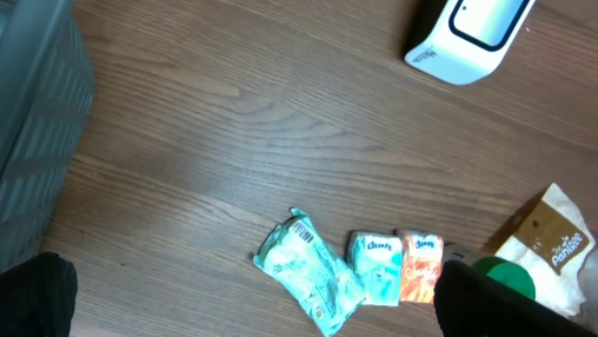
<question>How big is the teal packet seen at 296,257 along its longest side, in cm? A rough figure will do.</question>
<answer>12 centimetres</answer>
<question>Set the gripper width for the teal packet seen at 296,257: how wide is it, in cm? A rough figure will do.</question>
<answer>7 centimetres</answer>
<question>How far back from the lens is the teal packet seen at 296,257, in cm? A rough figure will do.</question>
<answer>41 centimetres</answer>
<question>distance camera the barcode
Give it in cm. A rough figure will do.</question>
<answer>41 centimetres</answer>
